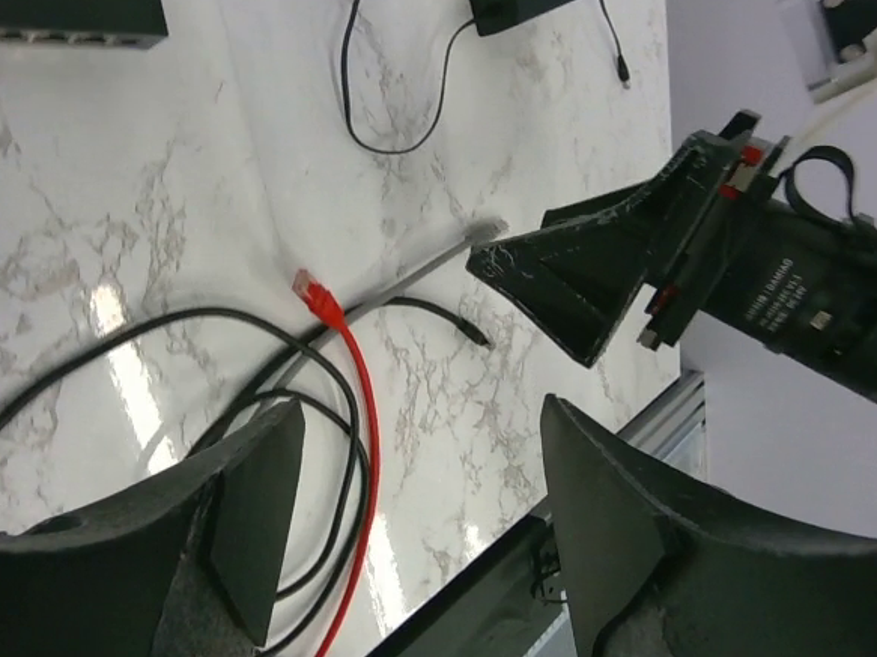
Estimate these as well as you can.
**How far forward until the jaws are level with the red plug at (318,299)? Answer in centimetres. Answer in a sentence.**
The red plug at (318,299) lies ahead of the gripper tips, along the gripper axis, by 13.7 cm.

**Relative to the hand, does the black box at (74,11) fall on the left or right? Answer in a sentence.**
Relative to the end effector, the black box at (74,11) falls on the left.

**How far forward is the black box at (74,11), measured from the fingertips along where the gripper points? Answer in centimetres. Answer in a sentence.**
The approach depth from the fingertips to the black box at (74,11) is about 16.3 cm.

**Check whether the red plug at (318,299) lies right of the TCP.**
No

